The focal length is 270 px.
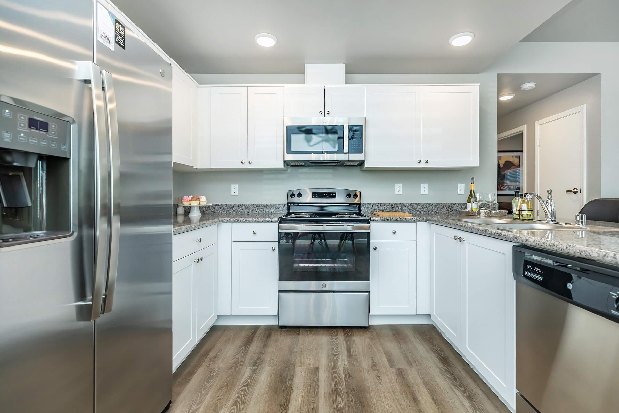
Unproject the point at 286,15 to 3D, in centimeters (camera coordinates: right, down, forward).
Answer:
(-16, -133, 187)

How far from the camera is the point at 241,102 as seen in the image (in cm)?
247

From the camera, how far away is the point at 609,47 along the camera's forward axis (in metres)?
2.76

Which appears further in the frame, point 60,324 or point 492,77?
point 492,77

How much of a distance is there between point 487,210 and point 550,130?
2.63 meters

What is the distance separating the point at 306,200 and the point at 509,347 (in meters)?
1.87

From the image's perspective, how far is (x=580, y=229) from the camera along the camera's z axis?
1390 millimetres

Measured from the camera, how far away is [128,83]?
103cm

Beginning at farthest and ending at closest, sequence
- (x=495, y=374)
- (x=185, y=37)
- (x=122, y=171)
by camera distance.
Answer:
(x=185, y=37)
(x=495, y=374)
(x=122, y=171)

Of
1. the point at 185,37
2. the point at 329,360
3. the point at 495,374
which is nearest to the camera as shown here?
the point at 495,374

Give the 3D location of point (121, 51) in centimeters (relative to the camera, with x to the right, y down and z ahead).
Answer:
(-70, -57, 99)

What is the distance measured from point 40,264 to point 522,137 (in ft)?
19.2

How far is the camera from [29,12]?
67cm

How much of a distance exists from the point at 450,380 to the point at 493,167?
2.11 metres

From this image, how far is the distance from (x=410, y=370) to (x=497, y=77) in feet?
9.55

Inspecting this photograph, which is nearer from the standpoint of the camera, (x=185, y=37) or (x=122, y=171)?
(x=122, y=171)

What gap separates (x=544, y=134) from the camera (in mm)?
3943

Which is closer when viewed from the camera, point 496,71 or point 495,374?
point 495,374

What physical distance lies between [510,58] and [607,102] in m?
1.21

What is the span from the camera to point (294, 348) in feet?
6.21

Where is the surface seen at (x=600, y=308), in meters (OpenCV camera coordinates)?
(0.86, 0.30, 0.79)

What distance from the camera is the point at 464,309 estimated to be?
1.63m

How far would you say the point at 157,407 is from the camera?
1227 millimetres
